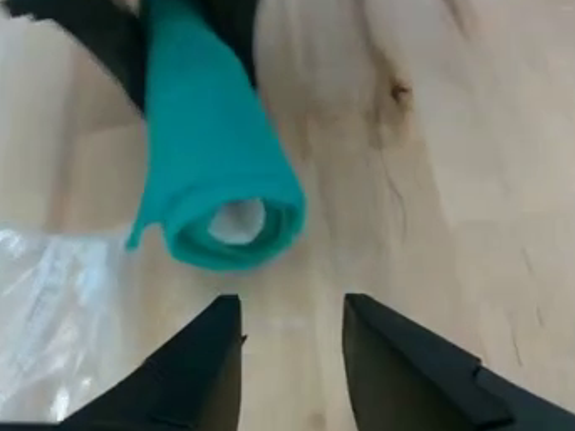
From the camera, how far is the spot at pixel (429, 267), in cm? ~17.1cm
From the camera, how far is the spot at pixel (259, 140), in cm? ~15.6cm
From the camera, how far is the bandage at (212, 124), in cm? ~15.2cm
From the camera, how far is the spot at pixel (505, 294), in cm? ~16.4cm
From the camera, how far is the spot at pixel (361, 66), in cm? ~21.2cm
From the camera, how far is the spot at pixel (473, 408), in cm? ~6.4cm
